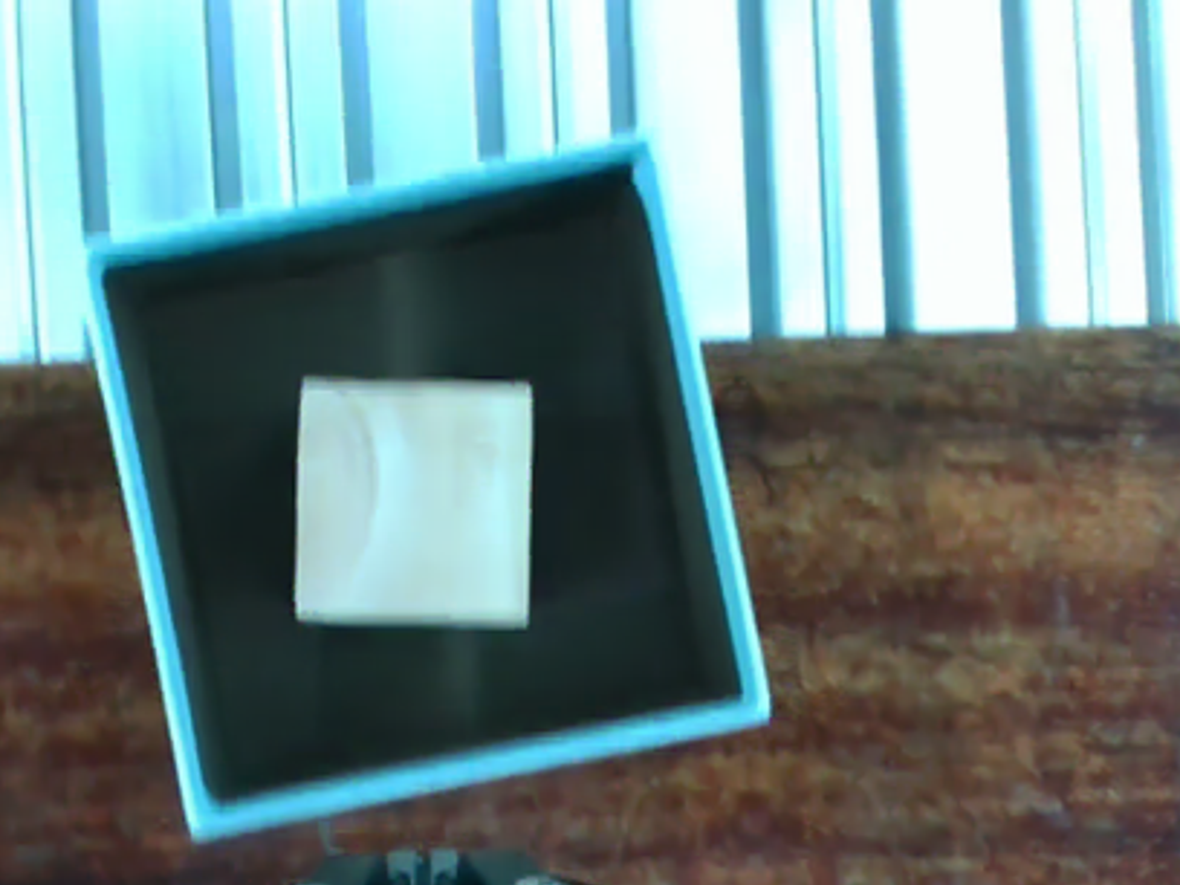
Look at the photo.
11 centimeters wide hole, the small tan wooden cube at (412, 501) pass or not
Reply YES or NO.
YES

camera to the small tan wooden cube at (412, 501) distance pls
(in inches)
13.1

